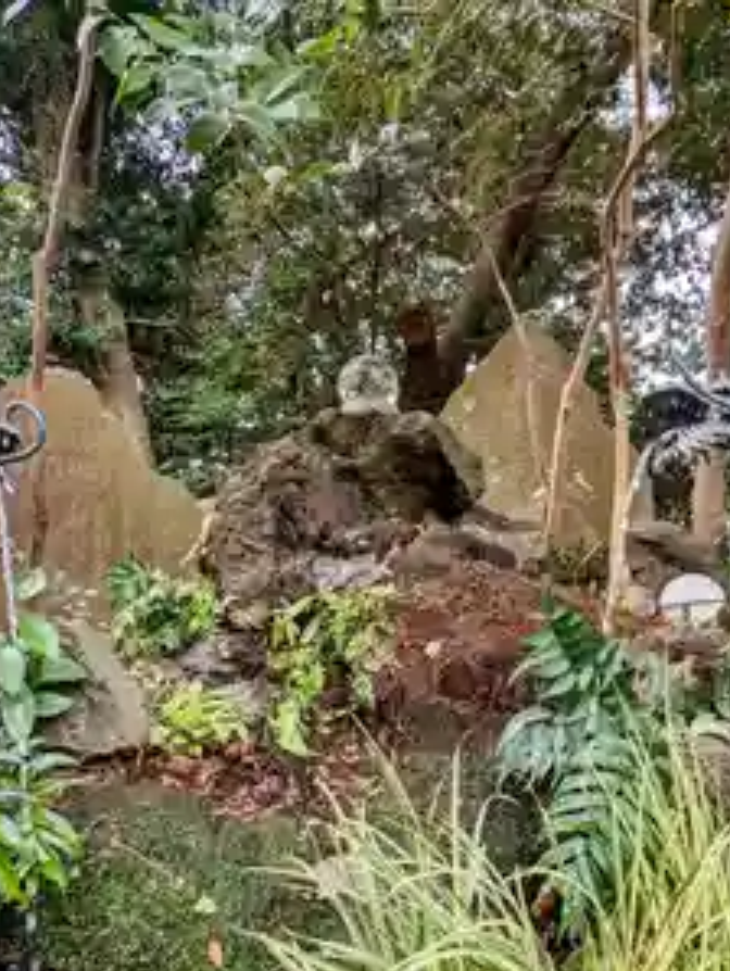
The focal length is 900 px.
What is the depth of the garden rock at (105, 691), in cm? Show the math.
Endpoints: (87, 621), (87, 758)
Physical span ~ 37.0 cm
Span in the image = 758 - 621 = 137 px
Distance = focal length * physical span / span in the image = 900 * 37.0 / 137 = 243.1 cm
